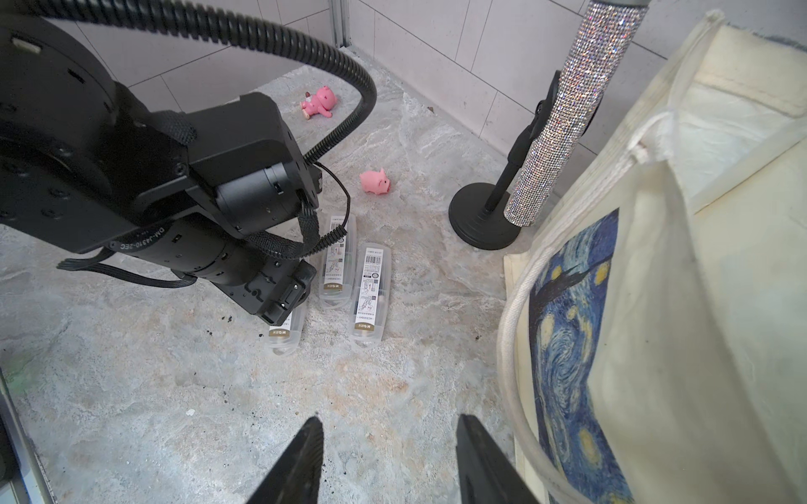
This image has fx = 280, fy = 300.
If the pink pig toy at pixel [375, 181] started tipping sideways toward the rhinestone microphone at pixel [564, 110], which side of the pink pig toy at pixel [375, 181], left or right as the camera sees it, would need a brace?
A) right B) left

A

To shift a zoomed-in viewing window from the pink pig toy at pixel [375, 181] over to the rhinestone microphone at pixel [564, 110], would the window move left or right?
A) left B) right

B

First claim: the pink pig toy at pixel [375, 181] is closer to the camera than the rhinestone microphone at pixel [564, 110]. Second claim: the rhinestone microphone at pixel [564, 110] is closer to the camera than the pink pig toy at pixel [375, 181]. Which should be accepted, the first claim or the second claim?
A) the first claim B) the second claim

B

